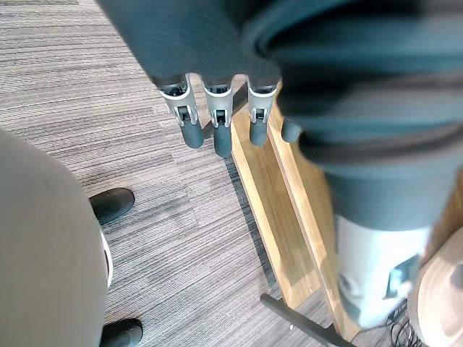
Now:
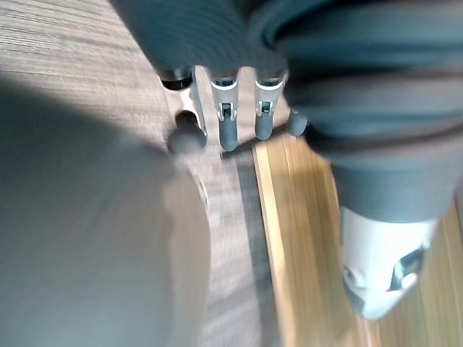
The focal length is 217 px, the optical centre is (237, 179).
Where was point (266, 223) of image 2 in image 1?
[243, 180]
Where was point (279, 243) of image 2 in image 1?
[257, 194]
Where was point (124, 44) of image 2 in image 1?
[104, 59]
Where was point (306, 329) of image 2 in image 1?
[289, 255]
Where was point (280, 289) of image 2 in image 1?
[263, 228]
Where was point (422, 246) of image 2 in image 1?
on the gripper
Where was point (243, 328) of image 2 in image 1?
[243, 261]
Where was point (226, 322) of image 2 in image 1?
[229, 257]
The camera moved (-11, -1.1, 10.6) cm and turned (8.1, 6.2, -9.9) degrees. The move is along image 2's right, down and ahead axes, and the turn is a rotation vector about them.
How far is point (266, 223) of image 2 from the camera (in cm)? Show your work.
Match in image 1: (243, 180)
Lens distortion: small
With the camera's turn undone = (243, 180) rotated by (-8.1, -6.2, 9.9) degrees = (217, 210)
Parallax in x = 217 - 266 = -49 px
Pixels from centre = 217 - 237 = -20 px
Depth = (focal length * move right - pixels from centre * move ahead) / parallax = (217 * (-11) - (-20) * 10.6) / (-49) = (-2387 - (-212)) / (-49) = -2175 / (-49) = 44.4 cm
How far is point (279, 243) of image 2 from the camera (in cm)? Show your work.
Match in image 1: (257, 194)
Lens distortion: small
With the camera's turn undone = (257, 194) rotated by (-8.1, -6.2, 9.9) degrees = (228, 226)
Parallax in x = 228 - 279 = -51 px
Pixels from centre = 228 - 237 = -9 px
Depth = (focal length * move right - pixels from centre * move ahead) / parallax = (217 * (-11) - (-9) * 10.6) / (-51) = (-2387 - (-95.4)) / (-51) = -2291.6 / (-51) = 44.9 cm
